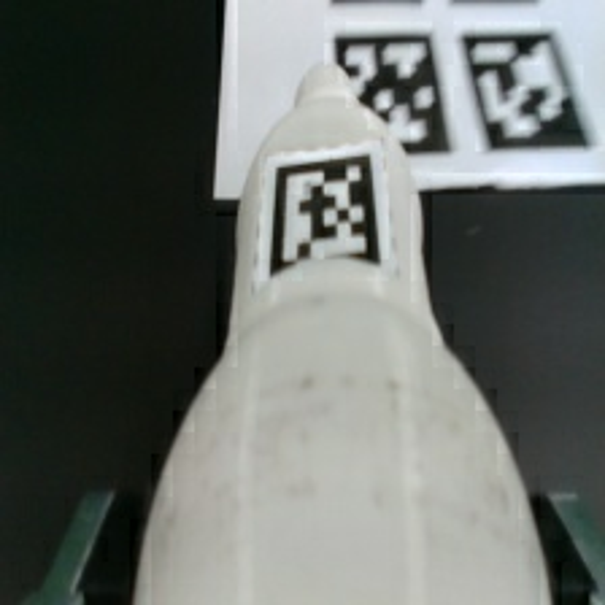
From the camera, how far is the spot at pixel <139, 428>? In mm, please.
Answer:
137
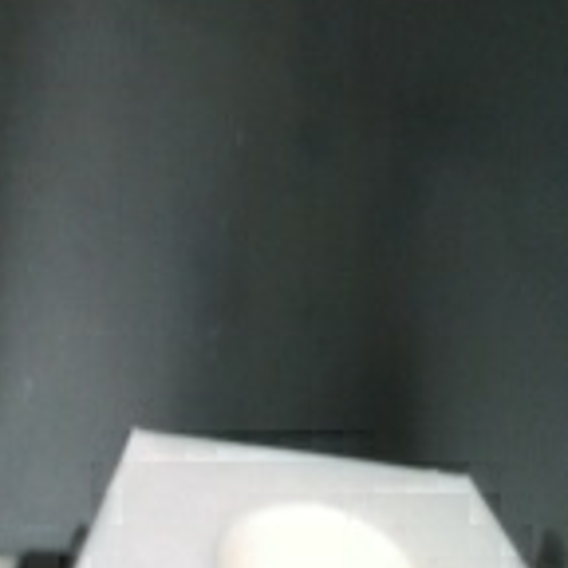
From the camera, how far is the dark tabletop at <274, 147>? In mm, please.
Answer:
148
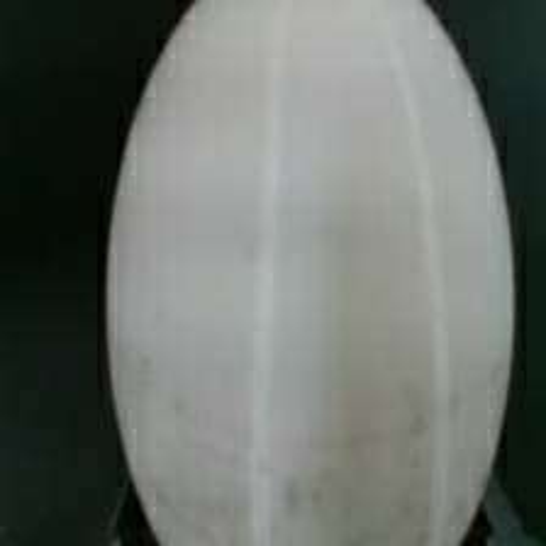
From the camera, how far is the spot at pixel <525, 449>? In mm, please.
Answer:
160
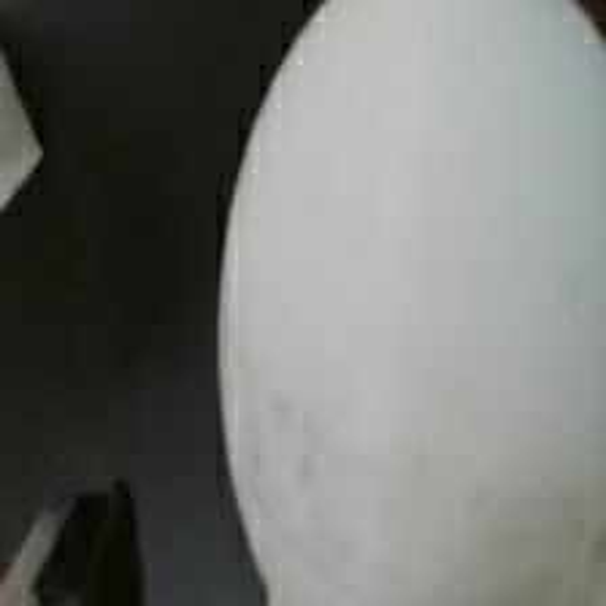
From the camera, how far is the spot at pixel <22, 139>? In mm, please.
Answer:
91
